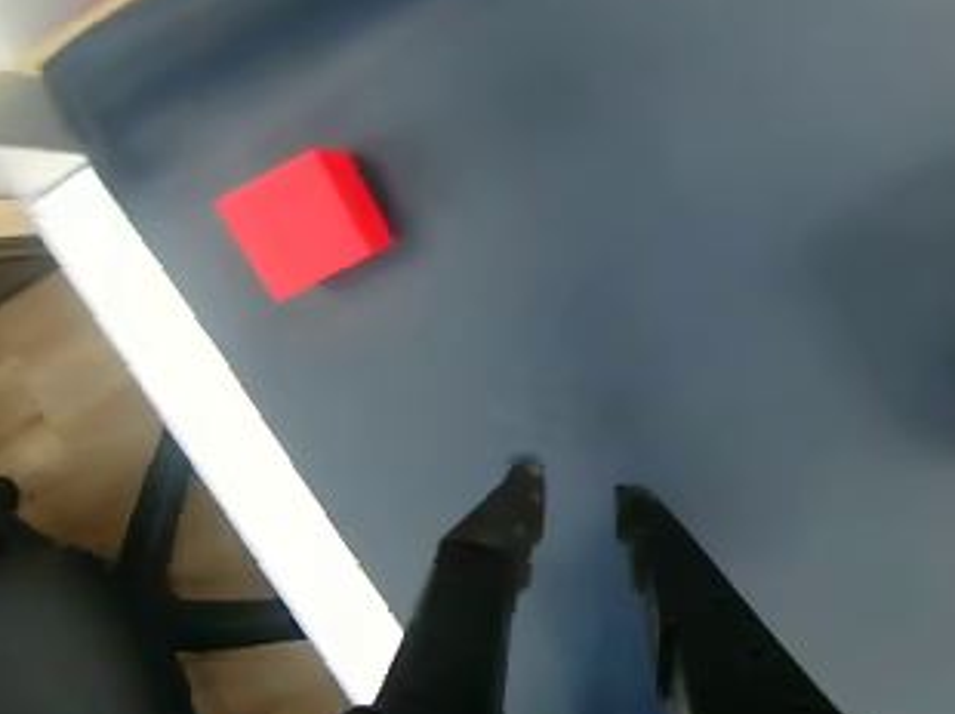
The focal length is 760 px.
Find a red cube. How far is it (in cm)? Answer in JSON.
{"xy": [303, 223], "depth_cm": 19.1}
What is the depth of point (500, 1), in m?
0.198
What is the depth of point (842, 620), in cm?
22.5
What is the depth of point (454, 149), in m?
0.204
